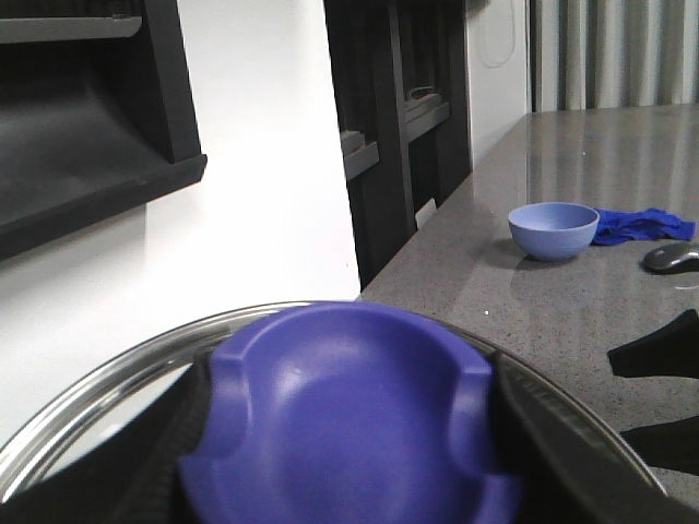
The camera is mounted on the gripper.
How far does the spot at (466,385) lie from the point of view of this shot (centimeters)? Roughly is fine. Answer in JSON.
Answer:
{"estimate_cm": 10}
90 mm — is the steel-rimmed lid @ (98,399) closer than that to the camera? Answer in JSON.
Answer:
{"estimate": false}
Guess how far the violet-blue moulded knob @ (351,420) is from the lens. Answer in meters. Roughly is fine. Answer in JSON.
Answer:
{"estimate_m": 0.10}
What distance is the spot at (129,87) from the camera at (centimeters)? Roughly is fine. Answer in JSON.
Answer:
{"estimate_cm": 42}
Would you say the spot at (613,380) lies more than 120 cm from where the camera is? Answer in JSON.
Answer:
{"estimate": false}
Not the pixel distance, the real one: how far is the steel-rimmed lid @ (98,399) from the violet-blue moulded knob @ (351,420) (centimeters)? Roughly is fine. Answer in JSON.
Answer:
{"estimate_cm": 10}
